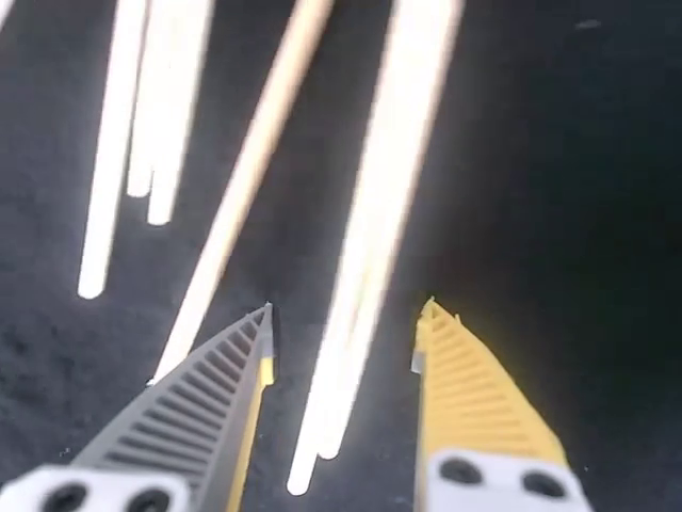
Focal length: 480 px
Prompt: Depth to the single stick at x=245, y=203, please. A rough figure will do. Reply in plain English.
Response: 133 millimeters, roughly.

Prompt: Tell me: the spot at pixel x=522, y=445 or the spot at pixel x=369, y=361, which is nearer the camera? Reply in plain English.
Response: the spot at pixel x=522, y=445

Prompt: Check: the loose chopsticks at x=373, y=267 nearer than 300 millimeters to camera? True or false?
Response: True.

